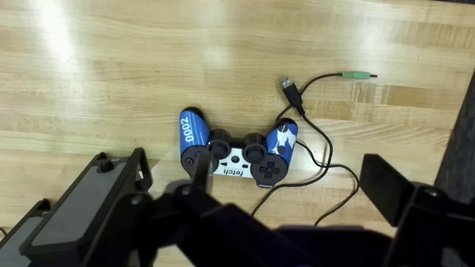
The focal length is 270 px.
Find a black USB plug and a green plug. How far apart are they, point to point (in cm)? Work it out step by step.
Black USB plug: at (287, 85), depth: about 34.2 cm
Green plug: at (350, 74), depth: about 35.1 cm
Difference across the image: about 8.4 cm
Depth difference = 35.1 - 34.2 = 0.9 cm
Distance = sqrt(difference across the image^2 + depth difference^2) = sqrt(8.4^2 + 0.9^2) = 8.4 cm
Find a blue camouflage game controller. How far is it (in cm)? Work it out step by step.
Pixel: (254, 156)
Opposite edges: (180, 141), (291, 154)
Span in pixels = sqrt((291 - 180)^2 + (154 - 141)^2) = 112 px
Real span: about 13.9 cm
Depth = focal length * real span / span in pixels = 270 * 13.9 / 112 = 33.5 cm
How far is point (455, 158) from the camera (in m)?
1.514
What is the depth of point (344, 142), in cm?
38.6
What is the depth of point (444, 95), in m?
0.368
